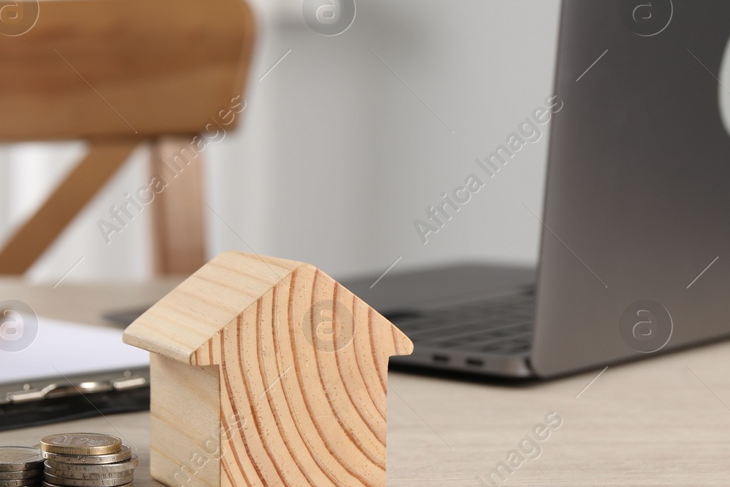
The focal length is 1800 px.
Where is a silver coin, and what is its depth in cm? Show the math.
Position in the image: (89, 482)
Edge pixels: (43, 481), (131, 481)
Size in pixels = 131 - 43 = 88 px
Real size: about 2.2 cm
Depth = focal length * real size / size in pixels = 1800 * 2.2 / 88 = 45.0 cm
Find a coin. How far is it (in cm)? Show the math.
Position in the image: (93, 458)
Edge pixels: (43, 459), (136, 455)
Size in pixels = sqrt((136 - 43)^2 + (459 - 455)^2) = 93 px
Real size: about 2.4 cm
Depth = focal length * real size / size in pixels = 1800 * 2.4 / 93 = 46.5 cm
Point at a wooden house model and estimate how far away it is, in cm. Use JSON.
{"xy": [268, 386], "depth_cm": 45.3}
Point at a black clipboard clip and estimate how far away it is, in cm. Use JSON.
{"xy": [38, 391], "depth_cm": 55.0}
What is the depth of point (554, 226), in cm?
57.7
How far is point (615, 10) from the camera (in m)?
0.58
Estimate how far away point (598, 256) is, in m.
0.60
